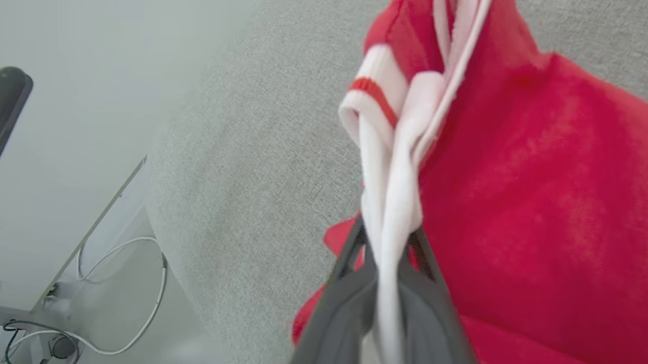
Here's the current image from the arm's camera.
The camera's distance to the point at (240, 177) comes out to 0.291 m.
In this image, the depth of the garment at (591, 212) is roughly 0.122 m.
The distance of the point at (240, 177) from the garment at (591, 212) is about 0.228 m.
The point at (233, 155) is at a depth of 0.312 m.
The range from the camera to the point at (32, 283) is 0.837 m.
From where the picture was taken, the point at (634, 127) is about 0.122 m away.
